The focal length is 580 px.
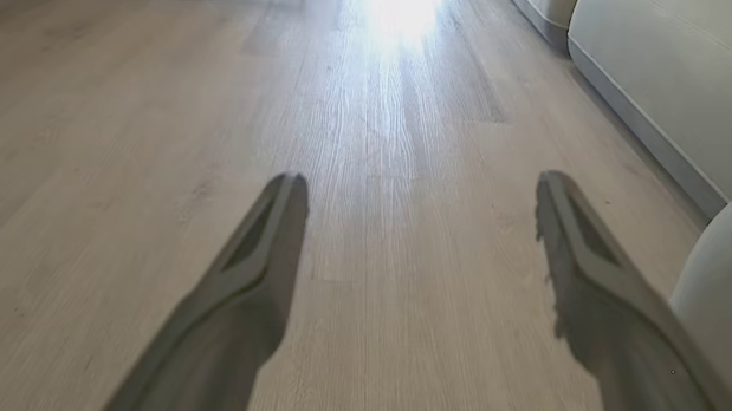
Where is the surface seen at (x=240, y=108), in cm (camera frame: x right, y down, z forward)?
(-28.1, -22.2, 133.3)

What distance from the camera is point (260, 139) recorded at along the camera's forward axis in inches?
47.82

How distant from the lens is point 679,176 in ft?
3.641

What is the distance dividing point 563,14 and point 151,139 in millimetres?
1304

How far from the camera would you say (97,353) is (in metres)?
0.752

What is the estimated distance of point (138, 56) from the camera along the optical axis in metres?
1.541

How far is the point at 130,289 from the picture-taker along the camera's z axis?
844 millimetres

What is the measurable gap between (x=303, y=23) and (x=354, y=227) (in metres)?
1.129

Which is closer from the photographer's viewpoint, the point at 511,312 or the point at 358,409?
the point at 358,409

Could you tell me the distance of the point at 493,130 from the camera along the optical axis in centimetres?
133.7

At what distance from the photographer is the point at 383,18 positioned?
202.9 centimetres

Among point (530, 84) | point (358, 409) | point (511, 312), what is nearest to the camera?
point (358, 409)

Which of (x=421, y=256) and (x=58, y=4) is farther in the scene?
(x=58, y=4)

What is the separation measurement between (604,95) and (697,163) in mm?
458

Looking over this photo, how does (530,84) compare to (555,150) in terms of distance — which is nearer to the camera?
(555,150)

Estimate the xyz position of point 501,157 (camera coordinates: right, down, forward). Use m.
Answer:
(0.291, -0.101, 1.227)

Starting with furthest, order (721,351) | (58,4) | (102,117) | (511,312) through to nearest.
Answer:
(58,4) → (102,117) → (511,312) → (721,351)

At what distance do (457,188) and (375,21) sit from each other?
3.581ft

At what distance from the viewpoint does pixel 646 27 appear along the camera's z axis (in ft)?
4.071

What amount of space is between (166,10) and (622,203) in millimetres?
1534

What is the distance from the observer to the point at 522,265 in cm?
92.5

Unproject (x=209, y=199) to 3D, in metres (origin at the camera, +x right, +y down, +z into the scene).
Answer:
(-0.262, -0.014, 1.029)

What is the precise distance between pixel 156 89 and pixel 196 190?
0.462 meters
